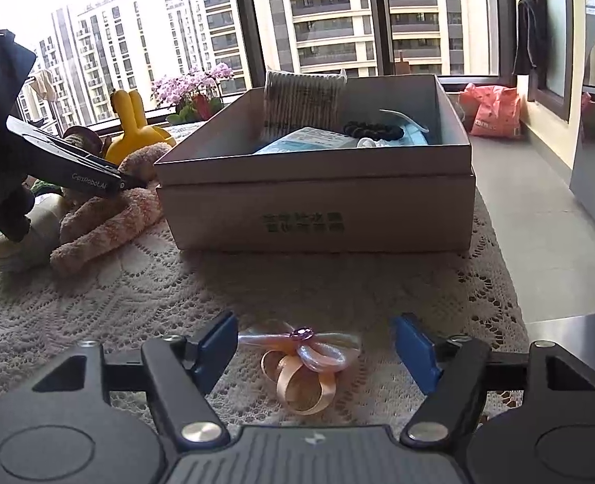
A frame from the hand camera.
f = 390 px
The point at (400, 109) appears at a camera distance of 0.355m.
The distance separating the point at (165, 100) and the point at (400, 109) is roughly 1.612m.
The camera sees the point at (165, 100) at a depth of 1.681m.
